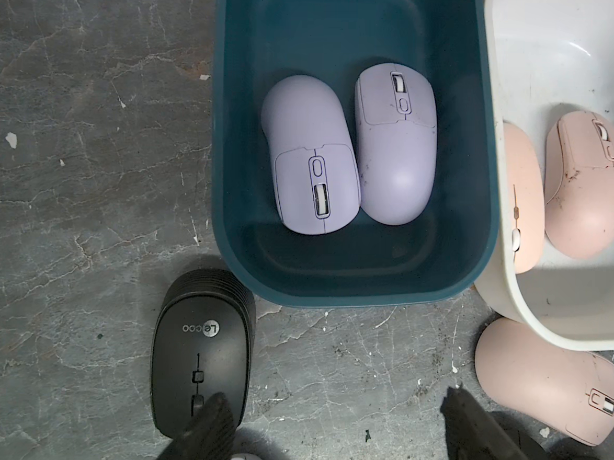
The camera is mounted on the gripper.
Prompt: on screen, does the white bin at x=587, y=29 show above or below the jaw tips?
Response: Above

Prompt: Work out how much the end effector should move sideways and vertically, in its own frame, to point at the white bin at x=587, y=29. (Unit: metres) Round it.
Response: Right 0.21 metres, up 0.09 metres

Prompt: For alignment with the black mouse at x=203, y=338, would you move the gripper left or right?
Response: Left

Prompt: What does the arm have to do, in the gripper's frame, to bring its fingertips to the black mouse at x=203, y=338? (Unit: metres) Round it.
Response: Left 0.08 metres, down 0.07 metres, forward 0.09 metres

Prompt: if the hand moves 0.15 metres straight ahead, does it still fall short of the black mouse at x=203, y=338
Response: No

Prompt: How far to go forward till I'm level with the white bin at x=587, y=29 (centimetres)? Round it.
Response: 26 centimetres

